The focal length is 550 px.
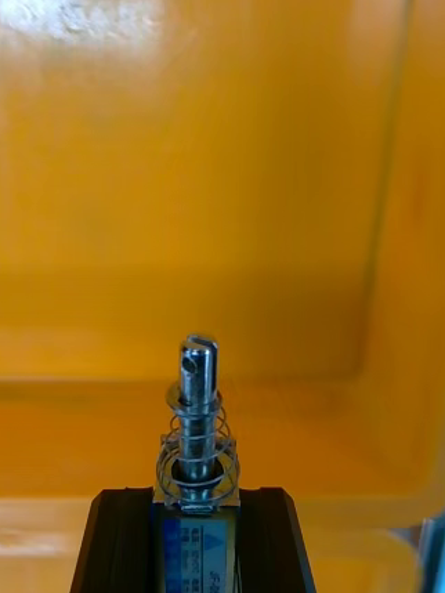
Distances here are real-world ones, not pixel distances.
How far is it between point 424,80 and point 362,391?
5.29 inches

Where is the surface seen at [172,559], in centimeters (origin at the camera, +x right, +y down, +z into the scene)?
(-0.9, 4.4, 9.5)

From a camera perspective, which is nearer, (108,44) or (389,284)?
(108,44)

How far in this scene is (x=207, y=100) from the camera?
0.202m

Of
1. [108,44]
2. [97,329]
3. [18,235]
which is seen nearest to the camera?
[108,44]

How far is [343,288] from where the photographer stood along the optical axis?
0.788ft

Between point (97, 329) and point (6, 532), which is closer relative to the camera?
point (6, 532)

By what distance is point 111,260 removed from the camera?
22.6 cm

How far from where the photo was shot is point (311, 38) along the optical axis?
0.641ft

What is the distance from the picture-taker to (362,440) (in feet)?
0.743

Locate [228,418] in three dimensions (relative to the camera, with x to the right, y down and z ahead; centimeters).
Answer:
(0.2, 5.1, 23.6)

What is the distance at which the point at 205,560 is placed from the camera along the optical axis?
0.311 ft

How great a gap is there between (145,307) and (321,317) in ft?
0.255

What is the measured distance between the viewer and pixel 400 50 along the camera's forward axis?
0.200 meters

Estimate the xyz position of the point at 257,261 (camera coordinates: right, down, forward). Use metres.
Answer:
(0.015, -0.015, 0.232)

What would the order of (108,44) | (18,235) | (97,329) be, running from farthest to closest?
(97,329)
(18,235)
(108,44)

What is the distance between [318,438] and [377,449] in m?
0.023

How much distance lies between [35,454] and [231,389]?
8.9cm

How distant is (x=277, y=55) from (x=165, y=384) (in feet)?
0.489

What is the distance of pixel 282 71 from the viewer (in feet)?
0.655

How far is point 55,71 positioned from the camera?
192 mm

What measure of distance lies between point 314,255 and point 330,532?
107 millimetres
